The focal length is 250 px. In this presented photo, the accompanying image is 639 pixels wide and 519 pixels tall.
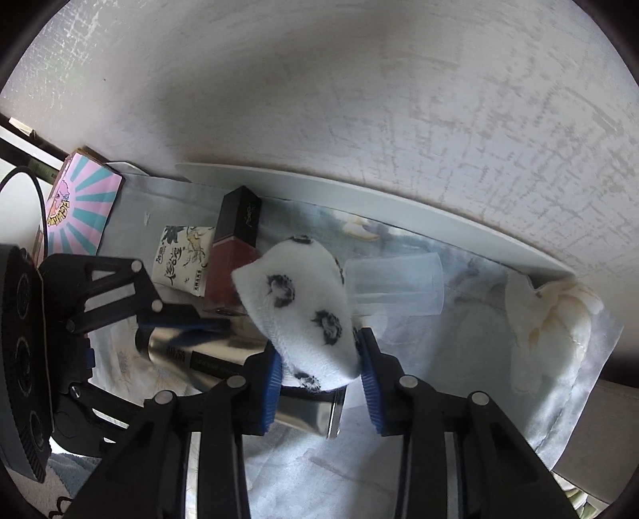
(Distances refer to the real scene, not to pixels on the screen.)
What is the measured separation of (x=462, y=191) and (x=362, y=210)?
5.9cm

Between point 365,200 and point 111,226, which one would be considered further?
point 111,226

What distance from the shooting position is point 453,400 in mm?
68

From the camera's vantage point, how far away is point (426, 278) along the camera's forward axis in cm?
12.4

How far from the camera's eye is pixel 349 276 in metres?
0.135

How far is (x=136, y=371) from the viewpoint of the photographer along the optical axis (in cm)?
17.4

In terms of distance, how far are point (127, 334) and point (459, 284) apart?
0.929 feet

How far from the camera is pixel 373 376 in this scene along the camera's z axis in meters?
0.082

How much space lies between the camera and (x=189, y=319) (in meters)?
0.110

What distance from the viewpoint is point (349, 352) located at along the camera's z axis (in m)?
0.098

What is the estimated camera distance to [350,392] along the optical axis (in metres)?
0.122

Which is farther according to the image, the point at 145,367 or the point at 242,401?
the point at 145,367

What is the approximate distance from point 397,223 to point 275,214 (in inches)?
3.04

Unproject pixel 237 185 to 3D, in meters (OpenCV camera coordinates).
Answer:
(-0.058, -0.058, 0.161)

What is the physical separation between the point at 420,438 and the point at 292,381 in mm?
63

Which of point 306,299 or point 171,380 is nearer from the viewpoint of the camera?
point 306,299

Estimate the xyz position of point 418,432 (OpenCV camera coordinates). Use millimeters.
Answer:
(27, 45, 51)

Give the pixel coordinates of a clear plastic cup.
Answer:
(395, 288)
